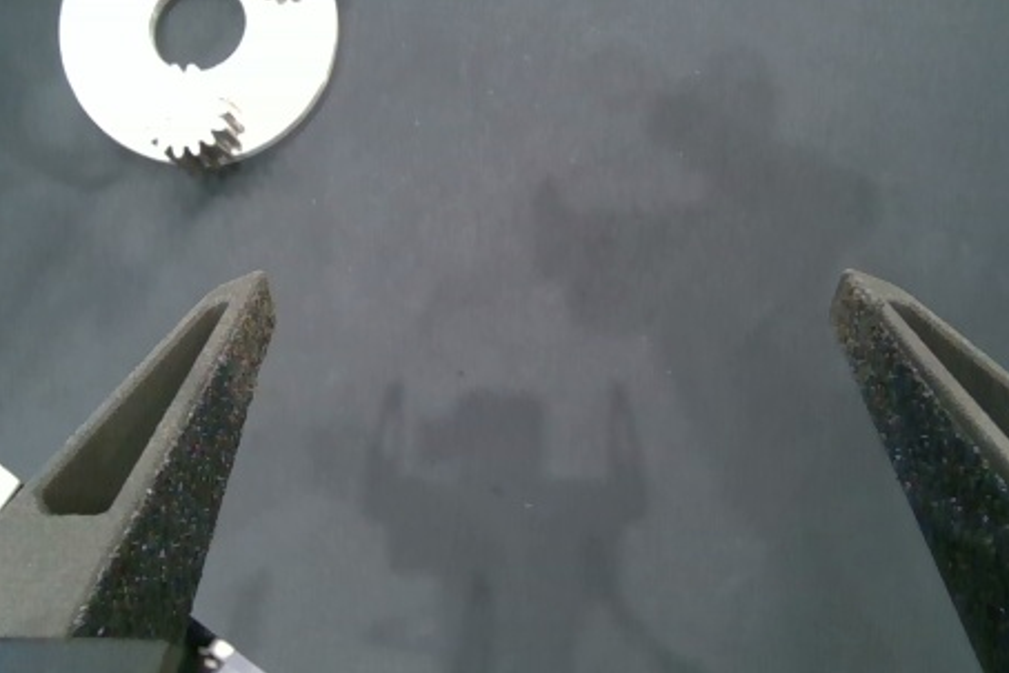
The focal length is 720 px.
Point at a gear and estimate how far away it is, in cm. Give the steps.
Pixel: (196, 127)
Endpoints: (162, 108), (241, 131)
Apparent size = √((241 − 162)² + (131 − 108)²) = 82 px
Physical size ≈ 4.2 cm
Depth = focal length × physical size ÷ apparent size = 720 × 4.2 ÷ 82 = 36.9 cm
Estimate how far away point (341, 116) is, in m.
0.358
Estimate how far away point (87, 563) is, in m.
0.070
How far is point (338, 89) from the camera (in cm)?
35.9
